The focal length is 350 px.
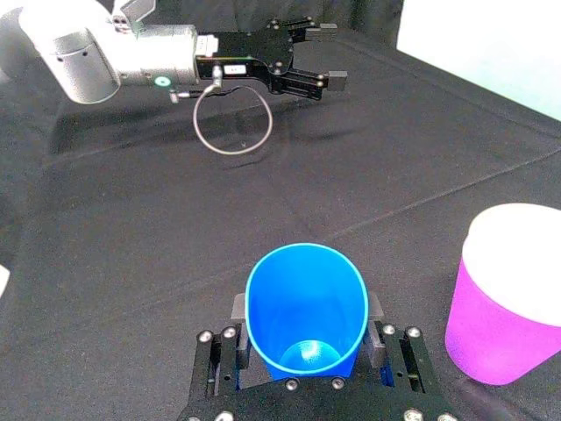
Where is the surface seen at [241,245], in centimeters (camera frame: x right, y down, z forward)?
(-3.7, 2.5, 29.9)

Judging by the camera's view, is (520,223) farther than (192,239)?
No

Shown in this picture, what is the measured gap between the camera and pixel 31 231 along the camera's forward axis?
0.33 m

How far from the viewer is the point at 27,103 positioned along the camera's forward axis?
76.9cm

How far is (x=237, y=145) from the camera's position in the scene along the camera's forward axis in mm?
422

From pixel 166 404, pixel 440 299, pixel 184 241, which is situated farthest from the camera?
pixel 184 241

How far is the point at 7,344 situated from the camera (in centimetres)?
24.3

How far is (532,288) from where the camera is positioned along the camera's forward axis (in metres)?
0.15

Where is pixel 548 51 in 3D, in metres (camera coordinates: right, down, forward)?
(0.498, -0.311, 0.646)

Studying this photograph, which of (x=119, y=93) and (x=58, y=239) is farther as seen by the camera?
(x=119, y=93)

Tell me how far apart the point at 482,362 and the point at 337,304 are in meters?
0.08

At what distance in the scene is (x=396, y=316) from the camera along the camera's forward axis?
0.24 metres

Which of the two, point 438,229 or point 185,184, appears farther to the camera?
point 185,184

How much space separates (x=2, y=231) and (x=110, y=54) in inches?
33.79

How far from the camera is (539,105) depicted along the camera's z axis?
0.69 m

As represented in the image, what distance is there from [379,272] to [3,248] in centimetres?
109.4

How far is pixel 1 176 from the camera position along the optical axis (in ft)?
2.73

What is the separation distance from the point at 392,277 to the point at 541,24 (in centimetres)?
68.8

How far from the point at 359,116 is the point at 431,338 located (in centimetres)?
31.3

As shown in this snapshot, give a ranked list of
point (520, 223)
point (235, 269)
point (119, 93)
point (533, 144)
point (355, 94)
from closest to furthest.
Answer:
point (520, 223) < point (235, 269) < point (533, 144) < point (355, 94) < point (119, 93)

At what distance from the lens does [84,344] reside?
0.784 feet

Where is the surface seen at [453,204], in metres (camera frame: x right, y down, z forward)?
(0.156, -0.010, 0.316)

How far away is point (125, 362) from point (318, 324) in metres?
0.13
